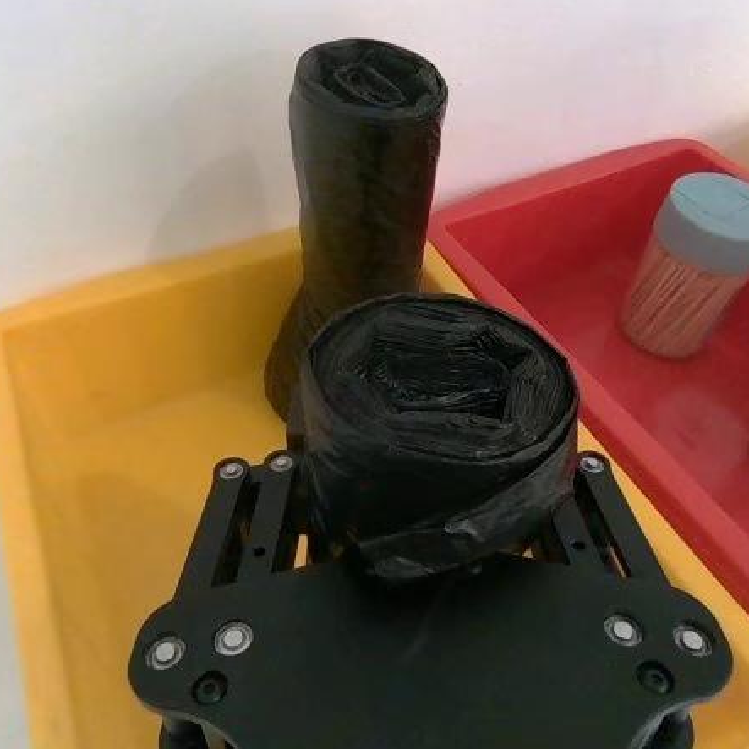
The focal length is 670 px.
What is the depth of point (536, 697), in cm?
9.3
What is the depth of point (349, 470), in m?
0.117
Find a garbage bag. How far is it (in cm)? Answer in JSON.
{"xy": [366, 100], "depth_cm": 19.4}
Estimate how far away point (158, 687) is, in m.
0.096
